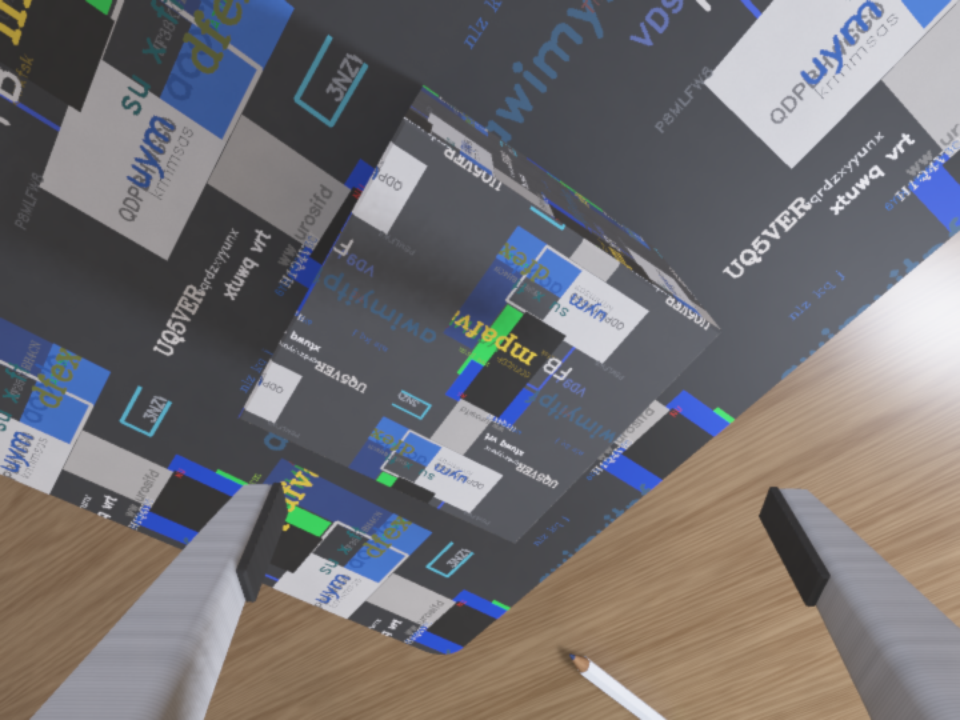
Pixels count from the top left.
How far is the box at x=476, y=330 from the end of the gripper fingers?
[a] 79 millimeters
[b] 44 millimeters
[b] 44 millimeters

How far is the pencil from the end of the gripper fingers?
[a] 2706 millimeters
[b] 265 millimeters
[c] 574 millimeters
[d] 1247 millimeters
[b] 265 millimeters

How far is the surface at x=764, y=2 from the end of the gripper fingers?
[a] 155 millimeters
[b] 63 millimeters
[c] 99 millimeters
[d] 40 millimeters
[a] 155 millimeters

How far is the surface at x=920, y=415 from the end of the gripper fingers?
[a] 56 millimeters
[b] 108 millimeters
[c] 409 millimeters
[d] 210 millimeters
[d] 210 millimeters

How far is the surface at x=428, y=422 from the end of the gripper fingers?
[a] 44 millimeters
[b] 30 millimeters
[a] 44 millimeters

